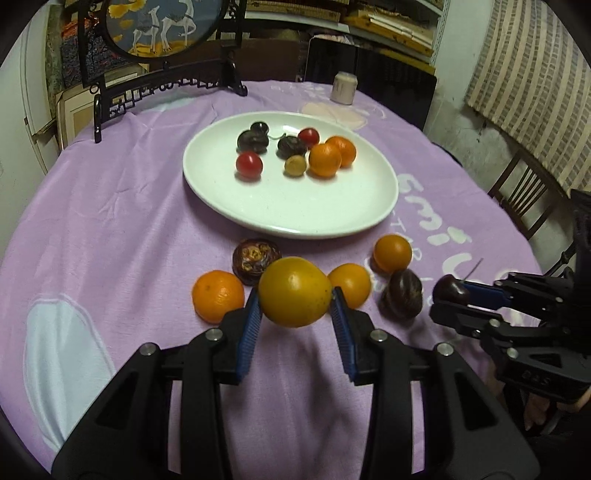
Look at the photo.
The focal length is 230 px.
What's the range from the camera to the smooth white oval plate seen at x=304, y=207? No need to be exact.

Around 23 cm

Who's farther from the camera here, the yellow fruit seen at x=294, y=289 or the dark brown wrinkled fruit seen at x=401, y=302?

The dark brown wrinkled fruit

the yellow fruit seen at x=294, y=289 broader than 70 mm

Nope

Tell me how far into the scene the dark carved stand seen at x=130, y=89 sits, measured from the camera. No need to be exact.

Around 33 cm

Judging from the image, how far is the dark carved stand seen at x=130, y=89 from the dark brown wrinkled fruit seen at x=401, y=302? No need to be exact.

Around 62 cm

